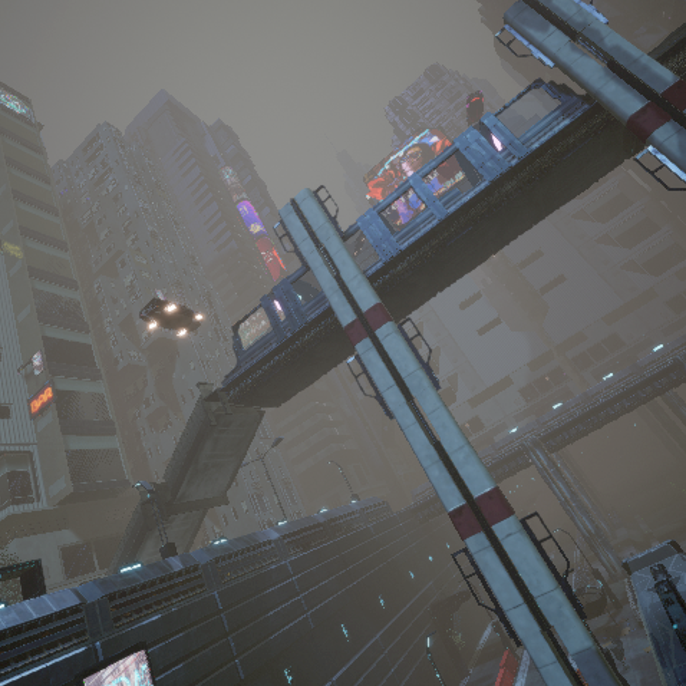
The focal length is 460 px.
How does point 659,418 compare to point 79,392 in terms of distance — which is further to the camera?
point 659,418

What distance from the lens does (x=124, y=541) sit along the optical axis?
2794cm

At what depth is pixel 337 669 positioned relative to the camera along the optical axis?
25678 millimetres

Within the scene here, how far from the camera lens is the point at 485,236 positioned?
74.9 ft

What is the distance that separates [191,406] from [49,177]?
35.5m

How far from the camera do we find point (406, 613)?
34.0m

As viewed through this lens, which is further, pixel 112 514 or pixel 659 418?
pixel 659 418

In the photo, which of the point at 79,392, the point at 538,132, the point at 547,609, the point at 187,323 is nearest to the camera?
the point at 547,609

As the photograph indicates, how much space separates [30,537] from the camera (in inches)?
1361

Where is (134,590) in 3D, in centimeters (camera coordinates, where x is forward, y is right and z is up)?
(1878, -853, -1002)

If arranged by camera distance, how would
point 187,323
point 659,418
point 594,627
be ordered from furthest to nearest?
point 659,418 > point 594,627 > point 187,323

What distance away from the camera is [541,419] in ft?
182

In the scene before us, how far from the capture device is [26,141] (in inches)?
2267

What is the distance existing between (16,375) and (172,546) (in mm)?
28097

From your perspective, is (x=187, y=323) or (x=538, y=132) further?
(x=187, y=323)

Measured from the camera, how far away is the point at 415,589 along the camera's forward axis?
3767cm

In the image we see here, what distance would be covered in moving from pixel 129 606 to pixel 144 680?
8.42 feet

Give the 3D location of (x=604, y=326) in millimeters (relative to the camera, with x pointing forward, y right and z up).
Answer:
(76778, 42477, 2917)

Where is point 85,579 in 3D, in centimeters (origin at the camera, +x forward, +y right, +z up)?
(3619, -2037, -1851)

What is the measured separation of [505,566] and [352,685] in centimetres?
1440

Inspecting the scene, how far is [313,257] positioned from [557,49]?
547 inches

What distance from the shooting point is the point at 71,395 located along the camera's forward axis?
136ft

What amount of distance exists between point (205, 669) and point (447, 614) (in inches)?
904
